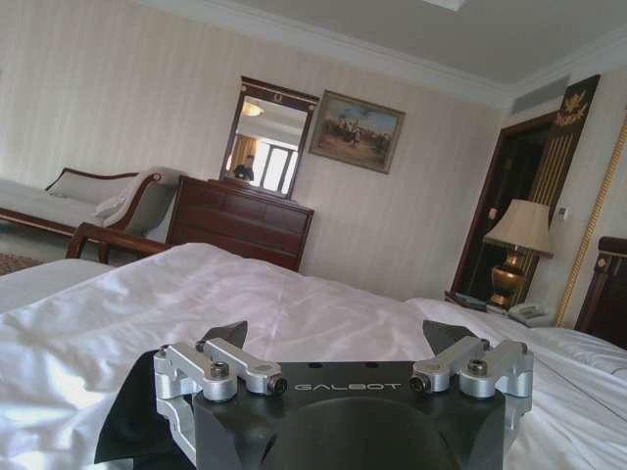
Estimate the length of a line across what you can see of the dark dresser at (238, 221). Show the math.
Physical size ≈ 110.7 cm
Edges: (174, 208), (305, 236)
Apparent size = √((305 - 174)² + (236 - 208)²) = 134 px
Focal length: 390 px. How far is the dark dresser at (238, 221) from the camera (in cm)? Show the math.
Distance from the camera = focal length × physical size / apparent size = 390 × 110.7 / 134 = 322.2 cm
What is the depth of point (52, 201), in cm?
309.9
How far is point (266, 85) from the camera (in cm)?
345.5
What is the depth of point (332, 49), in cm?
353.9
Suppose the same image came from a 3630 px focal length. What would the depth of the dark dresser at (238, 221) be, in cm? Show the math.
Distance from the camera = focal length × physical size / apparent size = 3630 × 110.7 / 134 = 2998.8 cm
